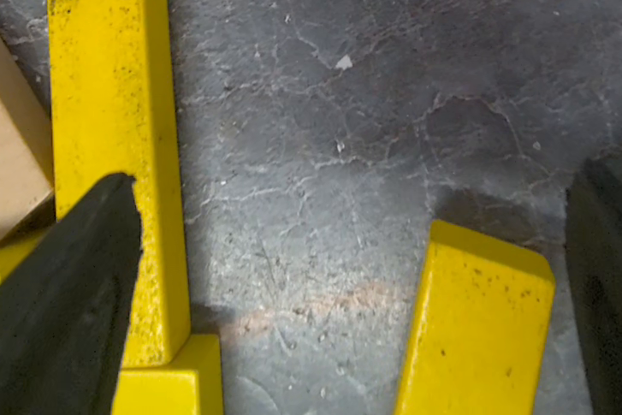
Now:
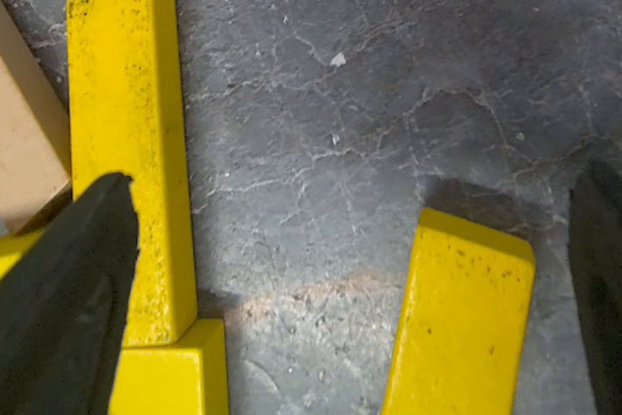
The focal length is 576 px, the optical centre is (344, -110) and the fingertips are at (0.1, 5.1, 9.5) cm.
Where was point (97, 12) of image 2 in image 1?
[82, 9]
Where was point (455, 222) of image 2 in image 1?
[468, 235]
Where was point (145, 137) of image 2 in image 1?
[135, 145]
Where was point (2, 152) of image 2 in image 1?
out of view
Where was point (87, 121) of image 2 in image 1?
[71, 128]
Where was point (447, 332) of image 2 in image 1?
[461, 353]
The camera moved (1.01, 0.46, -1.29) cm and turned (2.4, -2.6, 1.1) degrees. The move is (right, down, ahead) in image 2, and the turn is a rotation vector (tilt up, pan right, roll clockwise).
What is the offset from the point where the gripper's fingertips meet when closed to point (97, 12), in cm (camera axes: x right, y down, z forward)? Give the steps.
Match in image 1: (82, 9)
Lens distortion: small
With the camera's turn undone = (82, 9) rotated by (-2.4, 2.6, -1.1) degrees = (113, 37)
Parallax in y = 37 - 12 = 25 px
Pixels from centre = 37 - (-110) = 147 px
Depth = (focal length * move down - pixels from centre * move ahead) / parallax = (576 * 0.46 - 147 * (-1.29)) / 25 = (264.96 - (-189.63)) / 25 = 454.59 / 25 = 18.2 cm
Right of the camera ~ -7.8 cm
Down from the camera ~ 3.6 cm
Offset = (right, down, depth) - fingertips = (-7.8, 3.6, 18.2) - (0.1, 5.1, 9.5) = (-7.9, -1.5, 8.7) cm
If I closed now, would that point be between the fingertips? no
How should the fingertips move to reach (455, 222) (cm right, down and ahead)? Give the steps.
Match in image 1: (468, 235)
Lens distortion: small
With the camera's turn undone = (468, 235) rotated by (-2.4, 2.6, -1.1) degrees = (506, 270)
Parallax in x = 506 - 455 = 51 px
Pixels from centre = 506 - 344 = 162 px
Depth = (focal length * move right - pixels from centre * move ahead) / parallax = (576 * 1.01 - 162 * (-1.29)) / 51 = (581.76 - (-208.98)) / 51 = 790.74 / 51 = 15.5 cm
Right of the camera ~ 3.0 cm
Down from the camera ~ 8.3 cm
Offset = (right, down, depth) - fingertips = (3.0, 8.3, 15.5) - (0.1, 5.1, 9.5) = (2.9, 3.2, 6.0) cm
If I closed now, would that point be between the fingertips? no
